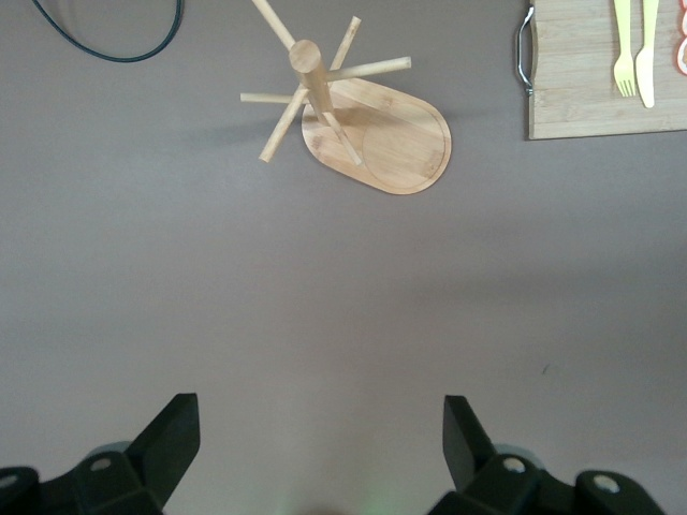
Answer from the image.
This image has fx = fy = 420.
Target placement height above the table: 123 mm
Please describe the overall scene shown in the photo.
The photo shows a plain grey surface with a wooden stand that has several pegs and an oval base near the top. A wooden board with a metal handle holds pale yellow cutlery in the upper right corner, and part of a dark cable or loop is visible in the upper left. Two black gripper fingers extend into view from the bottom edge.
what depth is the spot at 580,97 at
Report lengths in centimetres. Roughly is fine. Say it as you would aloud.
fifty-eight centimetres
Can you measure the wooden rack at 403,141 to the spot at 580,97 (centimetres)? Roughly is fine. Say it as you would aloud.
twenty-five centimetres
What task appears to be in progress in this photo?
The open gripper appears to be positioned above a grey surface, possibly in preparation for handling the kitchen items.
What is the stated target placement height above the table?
123 mm.
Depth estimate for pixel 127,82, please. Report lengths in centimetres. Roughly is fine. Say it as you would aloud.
sixty centimetres
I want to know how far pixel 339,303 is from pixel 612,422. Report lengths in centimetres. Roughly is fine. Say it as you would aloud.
forty-nine centimetres
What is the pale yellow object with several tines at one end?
A fork.
